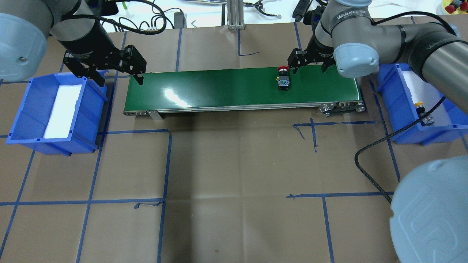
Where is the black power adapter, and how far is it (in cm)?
(180, 21), 121.0 cm
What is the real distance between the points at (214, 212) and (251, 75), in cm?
47.2
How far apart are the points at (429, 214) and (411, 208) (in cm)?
2.2
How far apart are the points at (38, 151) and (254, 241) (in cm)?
78.6
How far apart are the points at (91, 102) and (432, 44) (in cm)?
94.1
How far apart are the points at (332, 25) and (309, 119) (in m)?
0.401
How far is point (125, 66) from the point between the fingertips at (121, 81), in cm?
7.6
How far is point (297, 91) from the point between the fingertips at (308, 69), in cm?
8.6
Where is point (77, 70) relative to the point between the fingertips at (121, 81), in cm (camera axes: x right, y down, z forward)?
-6.3, -1.1, -6.4
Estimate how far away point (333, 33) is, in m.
0.523
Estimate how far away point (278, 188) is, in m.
0.793
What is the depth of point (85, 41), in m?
0.431
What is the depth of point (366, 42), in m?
0.475
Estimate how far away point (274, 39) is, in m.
1.041
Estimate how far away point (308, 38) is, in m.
1.029
